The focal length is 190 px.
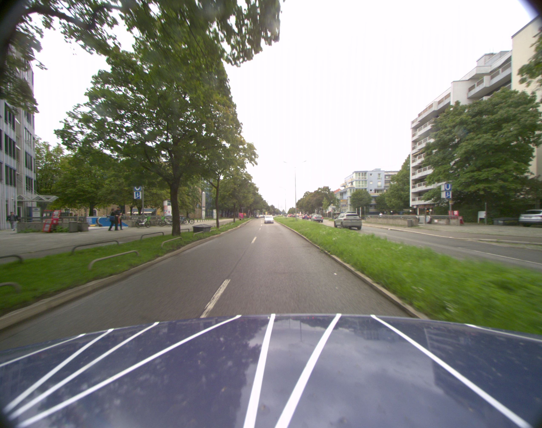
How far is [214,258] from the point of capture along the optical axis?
7.63m

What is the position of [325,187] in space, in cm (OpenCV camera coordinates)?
(2153, -1048, 7613)

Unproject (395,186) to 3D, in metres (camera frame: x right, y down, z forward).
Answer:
(30.73, -6.79, 47.60)

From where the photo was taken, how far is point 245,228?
2475 cm

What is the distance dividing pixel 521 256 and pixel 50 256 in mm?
17030

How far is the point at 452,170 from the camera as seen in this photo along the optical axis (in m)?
25.7

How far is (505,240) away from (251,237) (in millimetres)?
14126

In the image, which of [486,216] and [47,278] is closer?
[47,278]

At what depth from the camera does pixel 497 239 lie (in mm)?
10140

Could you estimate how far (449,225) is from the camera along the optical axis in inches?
715

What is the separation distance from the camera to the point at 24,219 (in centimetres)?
1437

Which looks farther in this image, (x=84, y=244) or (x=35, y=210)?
(x=35, y=210)

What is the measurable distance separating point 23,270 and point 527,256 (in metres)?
16.0

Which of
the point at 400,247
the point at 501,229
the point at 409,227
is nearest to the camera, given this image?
the point at 400,247

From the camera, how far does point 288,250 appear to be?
8376 mm

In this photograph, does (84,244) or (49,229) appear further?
(49,229)

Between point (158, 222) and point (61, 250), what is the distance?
44.6ft

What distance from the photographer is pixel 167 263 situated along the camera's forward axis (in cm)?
732

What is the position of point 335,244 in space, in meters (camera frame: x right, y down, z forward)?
(2.46, 1.18, 7.33)

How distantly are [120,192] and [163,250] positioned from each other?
31.8m

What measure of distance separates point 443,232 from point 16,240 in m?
27.3

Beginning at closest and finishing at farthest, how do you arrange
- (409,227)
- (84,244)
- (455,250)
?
(455,250), (84,244), (409,227)

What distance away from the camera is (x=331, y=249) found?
7226 mm
